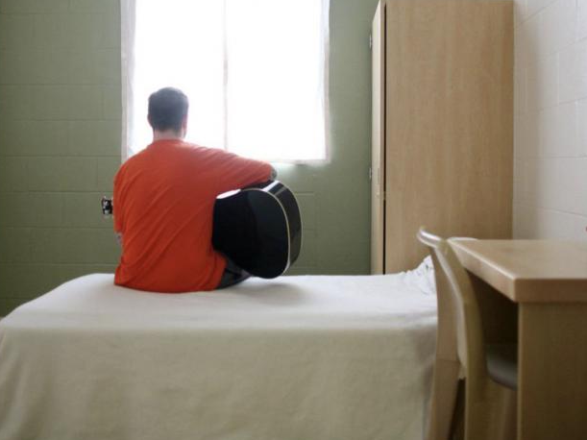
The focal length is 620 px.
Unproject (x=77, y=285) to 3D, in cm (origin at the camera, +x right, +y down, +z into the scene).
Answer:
(-91, 28, 262)

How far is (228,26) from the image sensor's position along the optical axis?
3.98m

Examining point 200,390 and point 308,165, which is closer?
point 200,390

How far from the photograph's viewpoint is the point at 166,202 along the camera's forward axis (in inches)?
96.1

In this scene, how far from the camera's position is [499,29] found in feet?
10.3

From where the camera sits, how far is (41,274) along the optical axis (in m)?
4.06

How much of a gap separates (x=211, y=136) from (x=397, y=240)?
57.8 inches

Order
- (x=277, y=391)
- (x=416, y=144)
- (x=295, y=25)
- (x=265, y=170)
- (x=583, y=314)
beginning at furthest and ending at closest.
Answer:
1. (x=295, y=25)
2. (x=416, y=144)
3. (x=265, y=170)
4. (x=277, y=391)
5. (x=583, y=314)

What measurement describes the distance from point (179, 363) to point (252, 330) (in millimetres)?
268

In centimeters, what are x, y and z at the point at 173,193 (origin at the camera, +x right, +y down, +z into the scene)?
(-47, -10, 245)

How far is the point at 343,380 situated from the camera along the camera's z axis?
2077mm

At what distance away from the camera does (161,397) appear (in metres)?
2.11

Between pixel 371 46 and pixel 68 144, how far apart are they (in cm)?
205

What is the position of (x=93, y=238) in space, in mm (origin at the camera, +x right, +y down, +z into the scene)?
(-1295, 121, 4038)

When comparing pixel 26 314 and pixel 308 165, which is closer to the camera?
pixel 26 314

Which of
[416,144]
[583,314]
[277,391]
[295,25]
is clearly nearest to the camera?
[583,314]

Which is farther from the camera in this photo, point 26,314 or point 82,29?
point 82,29

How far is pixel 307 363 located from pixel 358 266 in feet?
6.49

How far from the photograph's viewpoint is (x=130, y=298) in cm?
239

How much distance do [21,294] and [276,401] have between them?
103 inches

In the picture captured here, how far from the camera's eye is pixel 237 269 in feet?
8.56

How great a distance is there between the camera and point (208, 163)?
2.51 m

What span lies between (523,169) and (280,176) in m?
1.57
